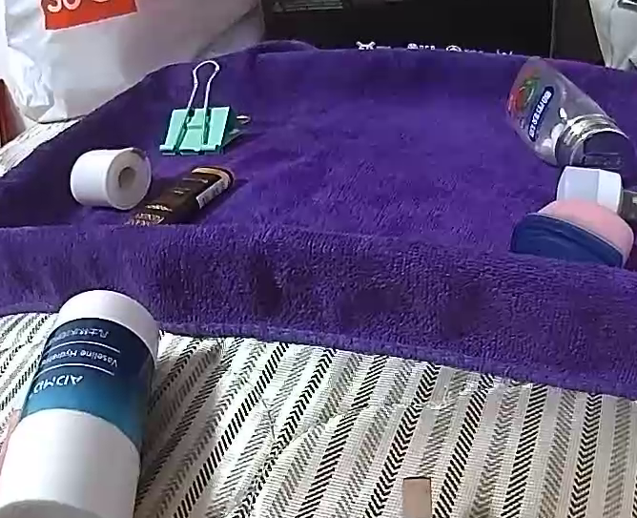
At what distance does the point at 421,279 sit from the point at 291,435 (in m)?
0.054

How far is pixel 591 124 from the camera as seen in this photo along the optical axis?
0.220m

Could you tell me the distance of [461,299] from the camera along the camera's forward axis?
0.147 m

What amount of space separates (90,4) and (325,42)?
17.4 cm

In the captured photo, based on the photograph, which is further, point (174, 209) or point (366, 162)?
point (366, 162)

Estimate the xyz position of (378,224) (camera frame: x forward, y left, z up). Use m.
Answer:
(0.224, -0.022, 0.013)

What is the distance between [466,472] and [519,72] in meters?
0.215

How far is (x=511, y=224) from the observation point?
0.699 feet

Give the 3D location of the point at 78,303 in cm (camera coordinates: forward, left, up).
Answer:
(16.3, 7.1, -0.9)

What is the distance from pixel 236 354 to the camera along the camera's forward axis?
183 mm

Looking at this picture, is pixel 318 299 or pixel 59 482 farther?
pixel 318 299

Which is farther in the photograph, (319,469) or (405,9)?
(405,9)

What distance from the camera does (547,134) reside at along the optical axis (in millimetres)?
243

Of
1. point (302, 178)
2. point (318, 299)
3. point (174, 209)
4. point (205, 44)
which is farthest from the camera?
point (205, 44)

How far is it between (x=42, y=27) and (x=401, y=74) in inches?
11.34

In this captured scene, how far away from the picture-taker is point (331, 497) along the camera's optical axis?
5.26 inches

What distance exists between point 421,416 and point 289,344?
5.1cm

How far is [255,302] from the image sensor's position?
0.176m

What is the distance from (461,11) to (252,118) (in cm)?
15.4

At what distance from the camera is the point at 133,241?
183 mm

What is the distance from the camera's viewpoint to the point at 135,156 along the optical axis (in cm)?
27.5

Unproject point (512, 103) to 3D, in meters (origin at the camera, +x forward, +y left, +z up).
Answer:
(0.279, -0.092, 0.082)

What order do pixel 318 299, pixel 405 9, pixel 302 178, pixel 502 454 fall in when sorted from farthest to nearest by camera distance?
pixel 405 9, pixel 302 178, pixel 318 299, pixel 502 454
